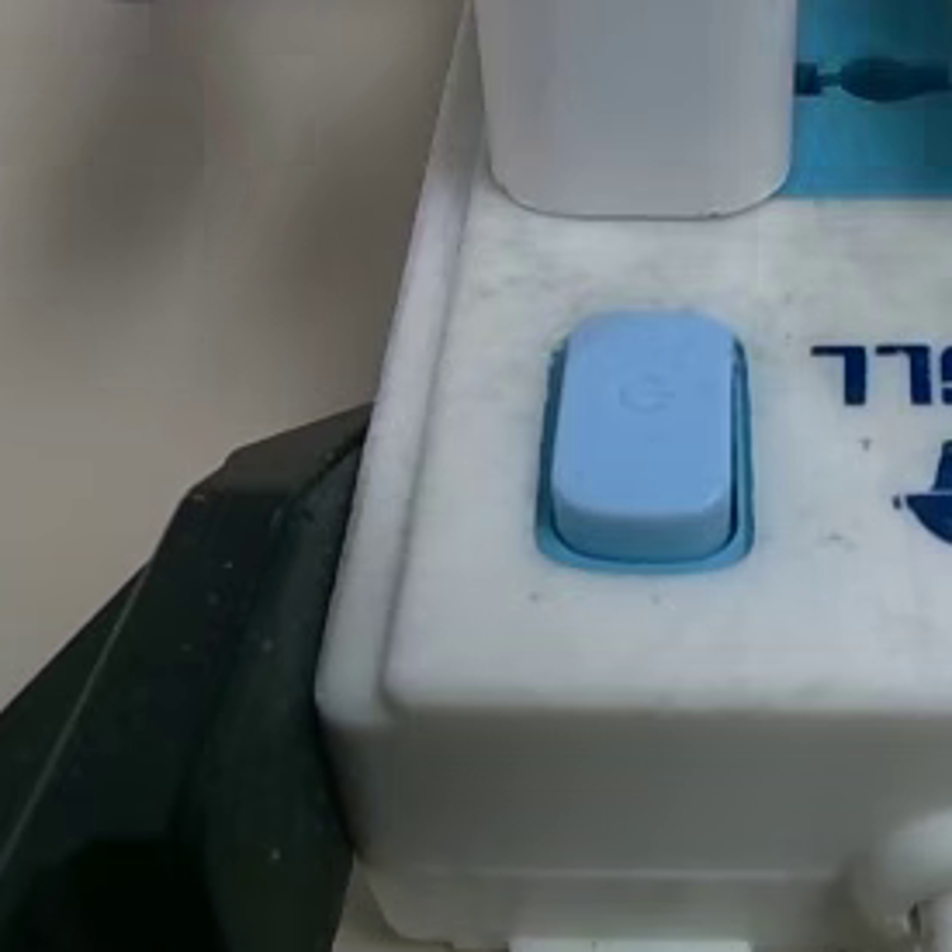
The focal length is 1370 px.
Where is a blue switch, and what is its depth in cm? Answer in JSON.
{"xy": [642, 489], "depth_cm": 7.9}
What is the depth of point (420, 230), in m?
0.103
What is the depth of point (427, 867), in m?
0.083
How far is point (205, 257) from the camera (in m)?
0.143
